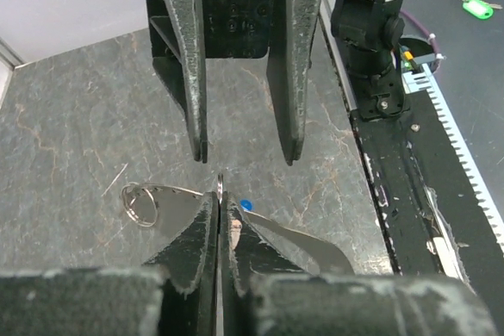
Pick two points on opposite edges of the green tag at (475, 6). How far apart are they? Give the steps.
Real size ≈ 4.7 cm
Edge pixels: (465, 0), (491, 16)
Apparent size = sqrt((491 - 465)^2 + (16 - 0)^2) = 31 px
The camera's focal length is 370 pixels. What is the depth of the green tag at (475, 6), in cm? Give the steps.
Distance = focal length * real size / apparent size = 370 * 4.7 / 31 = 56.1 cm
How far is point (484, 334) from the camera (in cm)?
3.0
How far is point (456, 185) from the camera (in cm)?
46.5
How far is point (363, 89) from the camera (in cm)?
56.6
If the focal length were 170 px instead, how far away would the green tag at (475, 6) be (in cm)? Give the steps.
Distance = focal length * real size / apparent size = 170 * 4.7 / 31 = 25.8 cm
